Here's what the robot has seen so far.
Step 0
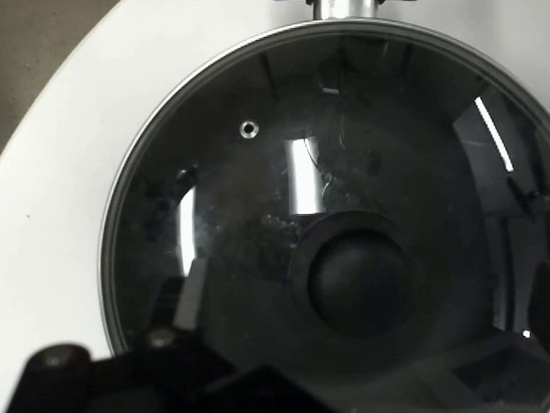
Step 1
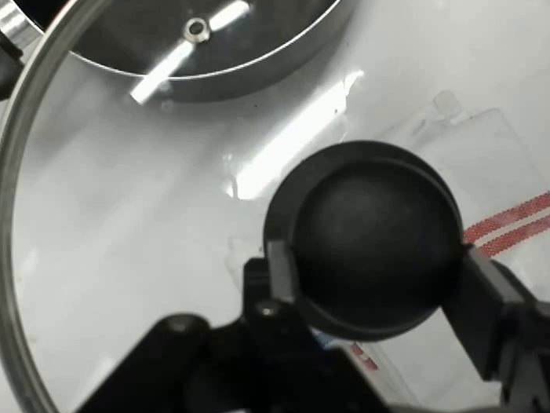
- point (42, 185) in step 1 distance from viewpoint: 452 mm
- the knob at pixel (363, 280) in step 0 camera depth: 235 mm
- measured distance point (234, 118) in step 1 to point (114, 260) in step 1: 144 mm
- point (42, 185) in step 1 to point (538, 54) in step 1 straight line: 384 mm
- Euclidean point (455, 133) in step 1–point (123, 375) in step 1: 319 mm
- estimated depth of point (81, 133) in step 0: 412 mm
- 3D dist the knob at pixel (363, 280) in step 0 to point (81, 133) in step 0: 263 mm
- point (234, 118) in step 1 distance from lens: 439 mm
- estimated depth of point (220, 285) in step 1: 438 mm
